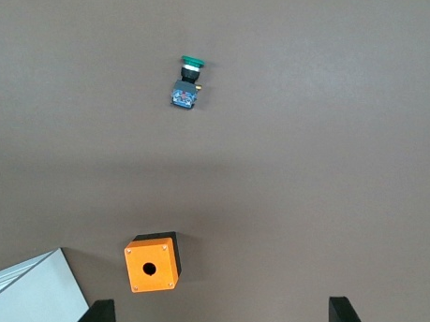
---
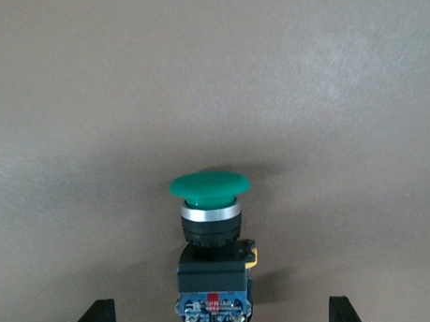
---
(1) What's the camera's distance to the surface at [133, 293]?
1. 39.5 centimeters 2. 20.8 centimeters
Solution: 2
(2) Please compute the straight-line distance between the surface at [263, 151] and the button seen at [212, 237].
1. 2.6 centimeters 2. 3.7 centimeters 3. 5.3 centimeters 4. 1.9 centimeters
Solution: 3
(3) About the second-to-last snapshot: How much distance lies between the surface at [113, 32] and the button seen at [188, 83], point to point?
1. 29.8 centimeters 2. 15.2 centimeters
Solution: 2
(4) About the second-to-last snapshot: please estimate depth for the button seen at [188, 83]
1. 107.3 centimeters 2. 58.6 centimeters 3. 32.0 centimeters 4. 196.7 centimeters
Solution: 2
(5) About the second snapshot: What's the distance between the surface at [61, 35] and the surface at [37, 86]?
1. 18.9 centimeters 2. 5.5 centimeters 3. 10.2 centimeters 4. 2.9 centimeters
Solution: 4
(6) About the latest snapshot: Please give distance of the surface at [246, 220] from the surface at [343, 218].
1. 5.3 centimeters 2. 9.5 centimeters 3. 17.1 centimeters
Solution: 1
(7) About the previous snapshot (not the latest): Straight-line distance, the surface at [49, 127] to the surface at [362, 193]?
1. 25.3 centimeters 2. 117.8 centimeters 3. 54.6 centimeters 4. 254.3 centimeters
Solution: 3
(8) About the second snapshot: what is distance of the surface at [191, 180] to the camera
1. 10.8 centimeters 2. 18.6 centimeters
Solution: 2
